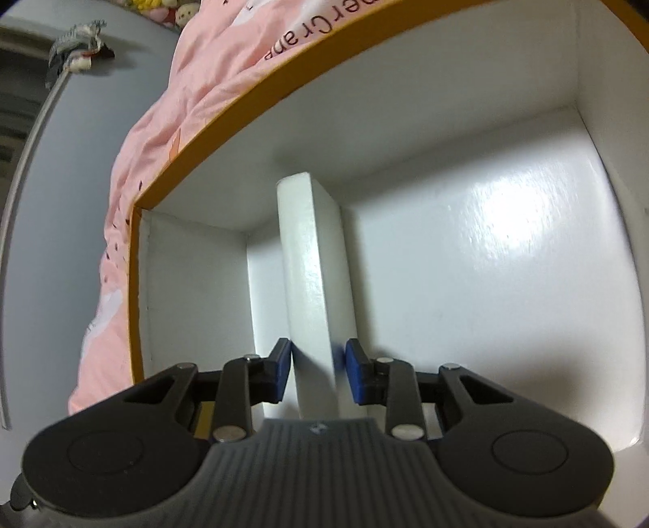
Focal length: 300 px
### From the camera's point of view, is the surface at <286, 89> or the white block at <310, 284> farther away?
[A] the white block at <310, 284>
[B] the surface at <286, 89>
A

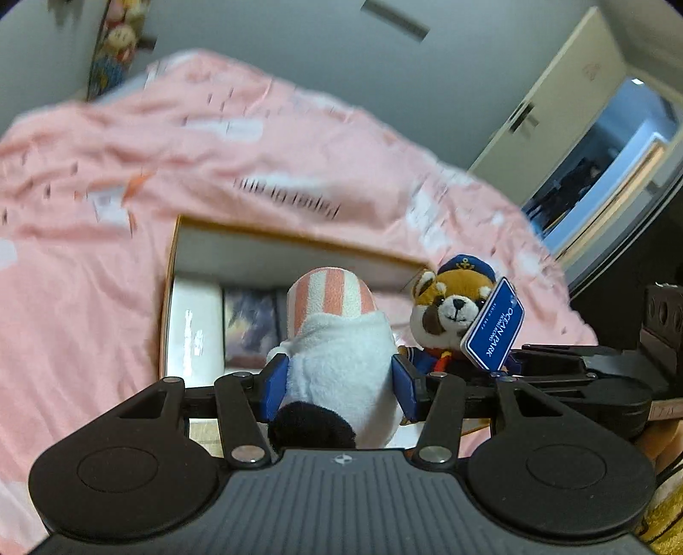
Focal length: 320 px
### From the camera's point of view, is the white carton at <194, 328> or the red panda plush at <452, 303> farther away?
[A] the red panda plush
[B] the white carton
B

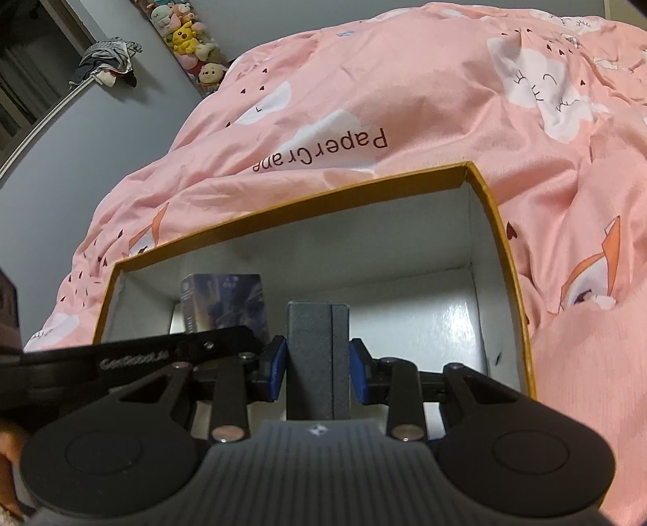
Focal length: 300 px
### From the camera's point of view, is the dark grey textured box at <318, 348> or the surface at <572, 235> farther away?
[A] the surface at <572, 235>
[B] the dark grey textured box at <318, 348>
A

